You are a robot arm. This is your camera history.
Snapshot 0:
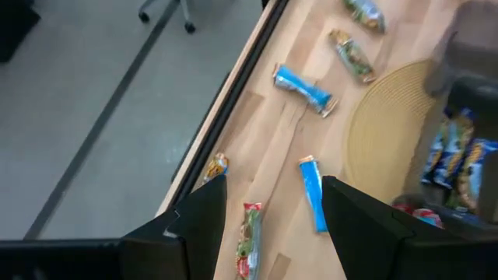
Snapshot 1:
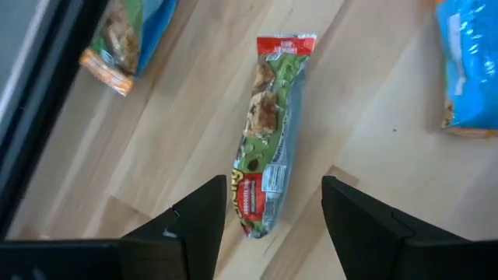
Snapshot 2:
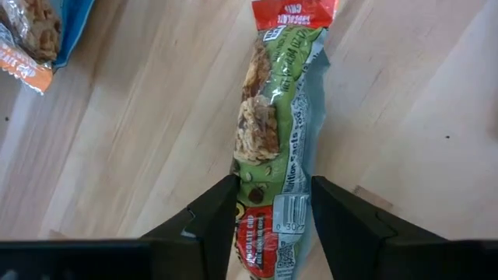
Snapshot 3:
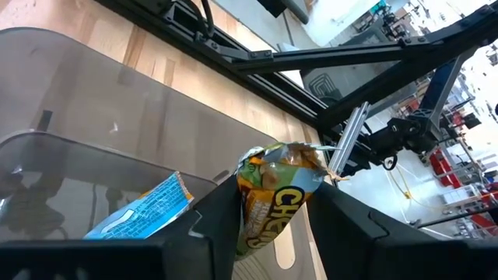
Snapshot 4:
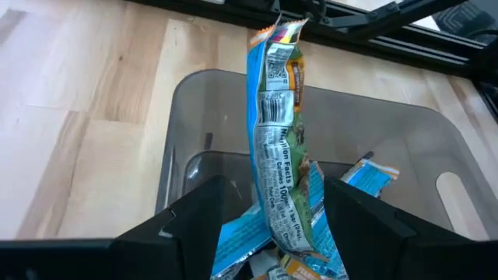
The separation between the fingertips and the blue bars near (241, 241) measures 5.7 cm.
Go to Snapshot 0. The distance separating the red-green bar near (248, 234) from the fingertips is 31.4 cm.
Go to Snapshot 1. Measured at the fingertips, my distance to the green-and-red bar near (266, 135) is 4.3 cm.
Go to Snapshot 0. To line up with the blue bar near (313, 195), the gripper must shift right.
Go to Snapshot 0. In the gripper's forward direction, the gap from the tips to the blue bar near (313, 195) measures 25.0 cm.
